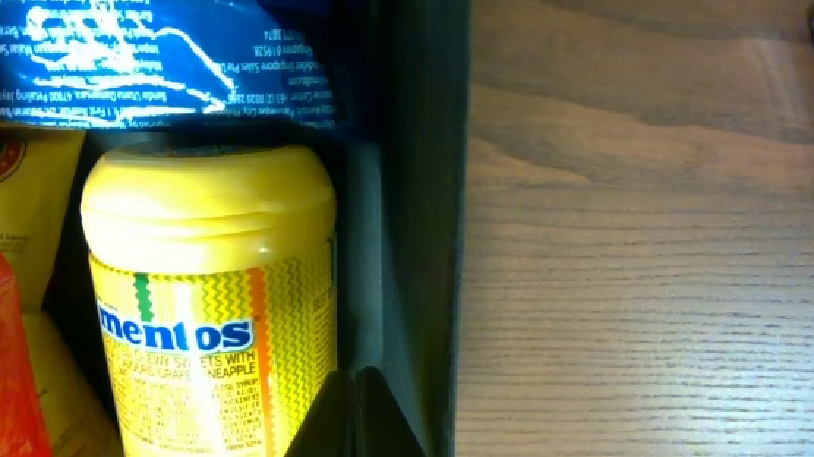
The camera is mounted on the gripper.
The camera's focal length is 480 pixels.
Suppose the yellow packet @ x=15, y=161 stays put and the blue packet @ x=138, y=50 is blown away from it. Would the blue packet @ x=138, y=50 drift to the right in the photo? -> yes
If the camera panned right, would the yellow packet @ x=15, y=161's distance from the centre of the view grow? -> yes
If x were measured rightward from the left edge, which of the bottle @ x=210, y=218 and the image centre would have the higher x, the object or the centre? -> the centre
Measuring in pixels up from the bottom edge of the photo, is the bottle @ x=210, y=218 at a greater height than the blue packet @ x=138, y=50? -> no
